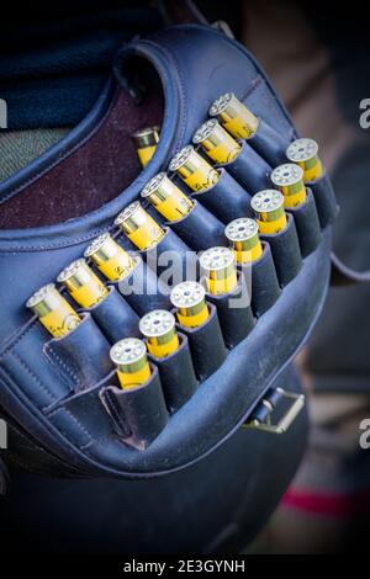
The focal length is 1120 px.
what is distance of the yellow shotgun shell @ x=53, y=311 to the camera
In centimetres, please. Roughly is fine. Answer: 64 cm.
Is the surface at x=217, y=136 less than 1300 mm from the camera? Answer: Yes.
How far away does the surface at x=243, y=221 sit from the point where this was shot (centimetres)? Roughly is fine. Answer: 69 cm.
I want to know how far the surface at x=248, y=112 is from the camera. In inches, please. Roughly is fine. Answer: 29 in.
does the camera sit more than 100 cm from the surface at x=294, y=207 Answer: No.
